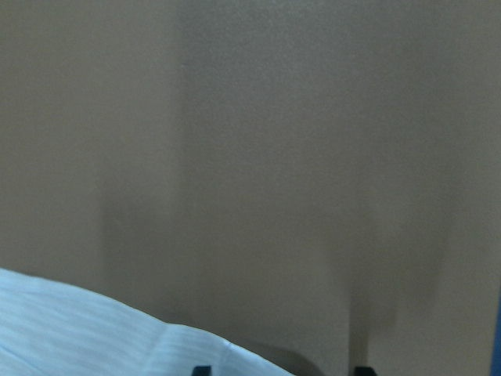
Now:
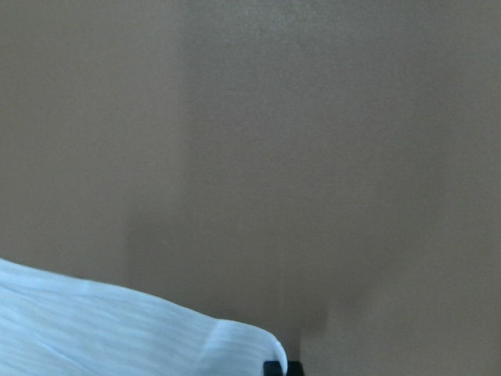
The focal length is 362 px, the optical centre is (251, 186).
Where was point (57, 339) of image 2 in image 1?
[6, 337]
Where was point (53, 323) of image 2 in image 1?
[2, 320]
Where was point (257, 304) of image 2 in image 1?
[211, 307]
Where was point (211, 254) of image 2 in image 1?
[164, 254]
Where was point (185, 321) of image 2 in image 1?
[136, 322]
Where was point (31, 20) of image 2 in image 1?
out of view
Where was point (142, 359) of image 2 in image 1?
[92, 360]
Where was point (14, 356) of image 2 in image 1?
out of view
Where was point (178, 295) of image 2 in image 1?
[129, 296]
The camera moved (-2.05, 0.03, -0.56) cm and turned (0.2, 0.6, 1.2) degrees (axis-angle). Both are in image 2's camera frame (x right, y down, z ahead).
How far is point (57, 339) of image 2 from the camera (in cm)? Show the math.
Match in image 1: (6, 337)
Lens distortion: small
With the camera's turn undone = (6, 337) rotated by (-0.2, -0.6, -1.2) degrees = (3, 345)
Shift in x = 3 - 57 = -54 px
Pixels from centre = 3 - 251 = -248 px
Depth = (focal length * move right - pixels from centre * move ahead) / shift = (362 * (-2.05) - (-248) * (-0.56)) / (-54) = (-742.1 - 138.88) / (-54) = -880.98 / (-54) = 16.3 cm
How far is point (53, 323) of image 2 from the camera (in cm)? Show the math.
Match in image 1: (2, 320)
Lens distortion: small
With the camera's turn undone = (2, 320) rotated by (-0.2, -0.6, -1.2) degrees = (-1, 328)
Shift in x = -1 - 53 = -54 px
Pixels from centre = -1 - 251 = -252 px
Depth = (focal length * move right - pixels from centre * move ahead) / shift = (362 * (-2.05) - (-252) * (-0.56)) / (-54) = (-742.1 - 141.12) / (-54) = -883.22 / (-54) = 16.4 cm
